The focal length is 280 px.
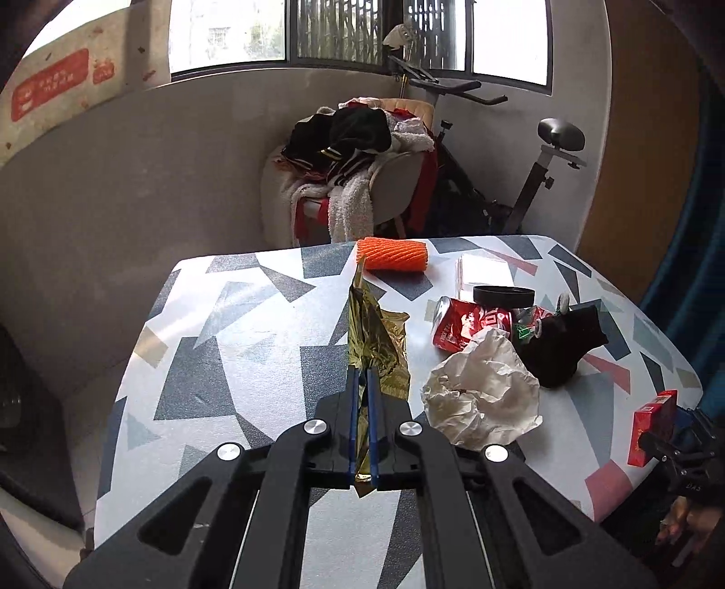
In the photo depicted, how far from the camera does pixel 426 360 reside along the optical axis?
1.065ft

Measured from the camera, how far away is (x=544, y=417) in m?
0.248

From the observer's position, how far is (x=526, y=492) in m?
0.046

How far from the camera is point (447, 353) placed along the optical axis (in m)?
0.332

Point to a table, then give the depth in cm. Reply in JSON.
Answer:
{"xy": [236, 345], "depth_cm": 34.0}

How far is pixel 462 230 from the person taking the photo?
47.42 inches

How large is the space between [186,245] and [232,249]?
0.217 m

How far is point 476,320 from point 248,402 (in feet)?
0.923

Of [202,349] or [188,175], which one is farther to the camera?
[188,175]

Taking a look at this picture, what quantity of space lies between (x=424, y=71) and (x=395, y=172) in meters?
0.787

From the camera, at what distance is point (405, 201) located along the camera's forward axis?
984 millimetres

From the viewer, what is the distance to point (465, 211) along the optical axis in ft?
3.620

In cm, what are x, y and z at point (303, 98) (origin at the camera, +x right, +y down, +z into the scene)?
(-24.8, -88.8, 96.3)

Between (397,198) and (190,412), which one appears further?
(397,198)

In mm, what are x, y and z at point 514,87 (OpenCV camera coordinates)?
(731, -1019, 879)

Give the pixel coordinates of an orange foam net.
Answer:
[392,254]

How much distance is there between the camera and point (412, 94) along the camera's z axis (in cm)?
126.2

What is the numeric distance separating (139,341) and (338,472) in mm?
426

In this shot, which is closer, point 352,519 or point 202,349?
point 352,519
